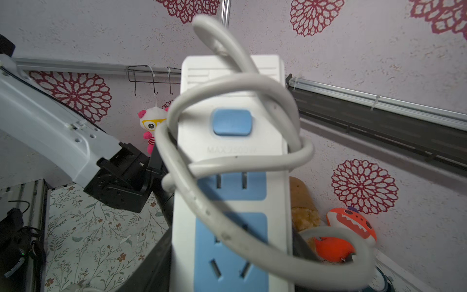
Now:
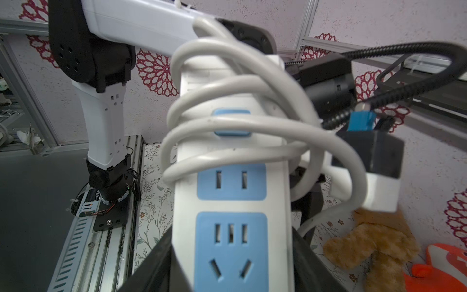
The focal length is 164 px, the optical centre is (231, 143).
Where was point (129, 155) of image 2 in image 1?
[18, 211]
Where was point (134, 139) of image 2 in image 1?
[31, 187]
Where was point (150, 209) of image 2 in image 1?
[62, 270]
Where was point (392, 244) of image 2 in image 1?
[304, 220]
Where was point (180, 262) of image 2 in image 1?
moved
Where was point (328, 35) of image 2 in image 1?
hidden
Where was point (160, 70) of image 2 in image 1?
[65, 98]
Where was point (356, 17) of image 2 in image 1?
[255, 48]
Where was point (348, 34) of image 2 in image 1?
hidden
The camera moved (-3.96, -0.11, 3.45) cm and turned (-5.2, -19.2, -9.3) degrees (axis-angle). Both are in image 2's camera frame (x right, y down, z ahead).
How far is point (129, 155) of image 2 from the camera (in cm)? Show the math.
Same point in image 1: (18, 211)
Lens distortion: small
Without the rotation = (18, 211) rotated by (5.2, 19.2, 9.3) degrees = (122, 157)
Disparity in x = 122 − 129 = -7 px, too small to triangulate
Depth by eye ≈ 41.2 cm
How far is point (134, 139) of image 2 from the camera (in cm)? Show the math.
Same point in image 1: (31, 187)
Lens distortion: small
Without the rotation = (31, 187) rotated by (5.2, 19.2, 9.3) degrees = (130, 142)
Disparity in x = 130 − 134 = -4 px, too small to triangulate
Depth by eye ≈ 71.3 cm
